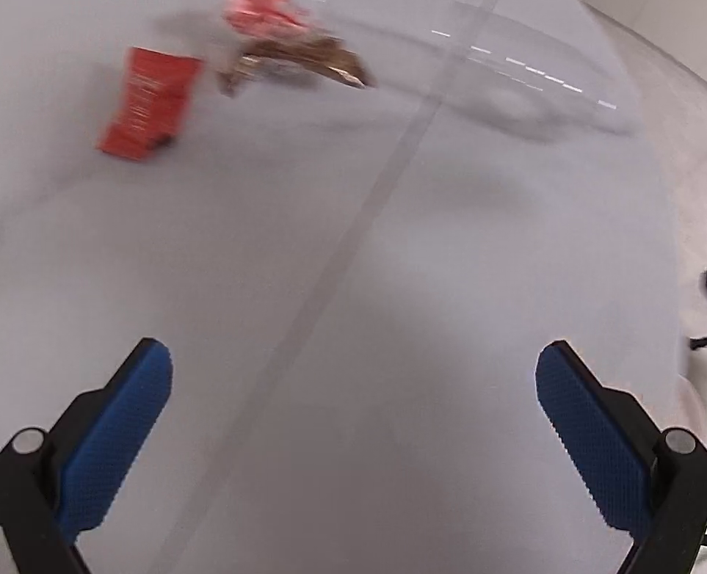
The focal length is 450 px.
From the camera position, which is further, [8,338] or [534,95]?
[534,95]

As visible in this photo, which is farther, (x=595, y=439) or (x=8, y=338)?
(x=8, y=338)

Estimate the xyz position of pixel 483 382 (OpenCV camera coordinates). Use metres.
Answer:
(0.069, 0.052, 0.232)

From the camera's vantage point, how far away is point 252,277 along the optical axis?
23.6 cm

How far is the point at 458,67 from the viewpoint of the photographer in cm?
30.1

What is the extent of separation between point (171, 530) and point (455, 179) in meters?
0.26

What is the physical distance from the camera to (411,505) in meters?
0.21

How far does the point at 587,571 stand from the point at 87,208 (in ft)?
1.20

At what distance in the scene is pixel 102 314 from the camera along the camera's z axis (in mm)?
219

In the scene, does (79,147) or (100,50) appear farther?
(100,50)

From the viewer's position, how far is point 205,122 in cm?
26.3

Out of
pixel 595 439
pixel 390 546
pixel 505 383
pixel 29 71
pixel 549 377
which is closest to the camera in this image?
pixel 595 439

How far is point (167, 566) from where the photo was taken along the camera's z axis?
184 mm

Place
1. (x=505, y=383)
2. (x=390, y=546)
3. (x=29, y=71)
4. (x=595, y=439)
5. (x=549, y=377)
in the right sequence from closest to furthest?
(x=595, y=439)
(x=549, y=377)
(x=390, y=546)
(x=505, y=383)
(x=29, y=71)

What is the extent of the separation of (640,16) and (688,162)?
0.69 meters

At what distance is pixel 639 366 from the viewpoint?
242 mm

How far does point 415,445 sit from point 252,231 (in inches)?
5.63

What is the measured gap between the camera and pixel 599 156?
29.1 cm

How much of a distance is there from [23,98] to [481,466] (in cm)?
39.4

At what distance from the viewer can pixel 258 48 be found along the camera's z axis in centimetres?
23.8

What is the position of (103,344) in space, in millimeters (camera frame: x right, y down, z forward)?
(-132, 34, 214)

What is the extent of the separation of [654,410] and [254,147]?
30.2 cm

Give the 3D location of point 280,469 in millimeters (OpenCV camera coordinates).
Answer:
(-35, 90, 208)
